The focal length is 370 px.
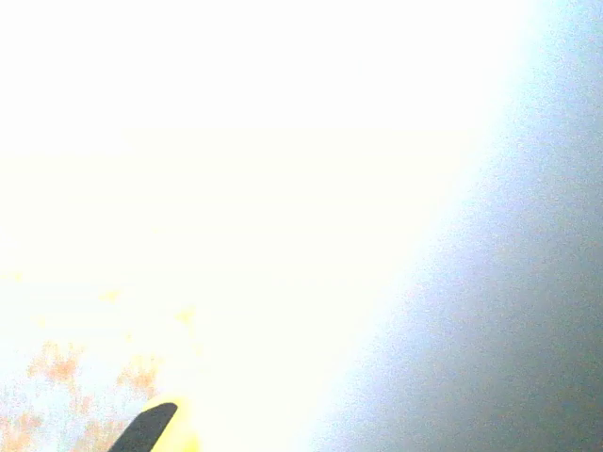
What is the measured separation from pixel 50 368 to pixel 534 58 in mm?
605

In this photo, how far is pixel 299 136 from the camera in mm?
522

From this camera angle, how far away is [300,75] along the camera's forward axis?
505 mm

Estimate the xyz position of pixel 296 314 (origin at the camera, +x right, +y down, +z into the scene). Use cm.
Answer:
(-1.4, 13.9, 56.1)

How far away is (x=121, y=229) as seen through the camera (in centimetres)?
42.3

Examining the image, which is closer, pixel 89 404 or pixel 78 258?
pixel 78 258

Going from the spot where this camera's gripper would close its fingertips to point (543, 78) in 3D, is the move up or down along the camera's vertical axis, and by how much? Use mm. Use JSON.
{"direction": "up", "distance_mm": 175}

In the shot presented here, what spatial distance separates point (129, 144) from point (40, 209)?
11.2 cm

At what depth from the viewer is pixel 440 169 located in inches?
18.11

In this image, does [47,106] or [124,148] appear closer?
[47,106]

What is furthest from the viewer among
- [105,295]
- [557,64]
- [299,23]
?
[299,23]

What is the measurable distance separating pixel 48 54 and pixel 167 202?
0.608 feet

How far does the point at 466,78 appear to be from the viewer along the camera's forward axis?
412 millimetres

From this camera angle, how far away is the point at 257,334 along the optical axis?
0.540 metres

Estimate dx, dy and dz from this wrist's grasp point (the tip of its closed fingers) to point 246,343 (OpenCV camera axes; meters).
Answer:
(-0.086, 0.140, 0.440)

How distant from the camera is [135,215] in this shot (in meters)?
0.429

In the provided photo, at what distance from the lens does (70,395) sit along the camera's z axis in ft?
1.391

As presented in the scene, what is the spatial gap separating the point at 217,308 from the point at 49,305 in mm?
191

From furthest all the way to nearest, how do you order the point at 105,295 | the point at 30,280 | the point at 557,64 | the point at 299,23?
1. the point at 299,23
2. the point at 105,295
3. the point at 30,280
4. the point at 557,64

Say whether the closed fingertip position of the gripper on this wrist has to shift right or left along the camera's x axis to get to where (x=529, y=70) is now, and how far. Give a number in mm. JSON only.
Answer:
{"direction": "right", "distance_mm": 220}

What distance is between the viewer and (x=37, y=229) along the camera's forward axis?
1.250ft

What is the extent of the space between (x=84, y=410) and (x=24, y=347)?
0.105 m

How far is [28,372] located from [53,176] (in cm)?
21.7

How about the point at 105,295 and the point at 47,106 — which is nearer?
the point at 47,106

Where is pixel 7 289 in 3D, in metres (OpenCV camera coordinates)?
(-0.309, 0.069, 0.378)

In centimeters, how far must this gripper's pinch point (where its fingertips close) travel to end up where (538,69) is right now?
39.0

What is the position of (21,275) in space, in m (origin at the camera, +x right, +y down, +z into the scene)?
(-0.297, 0.055, 0.381)
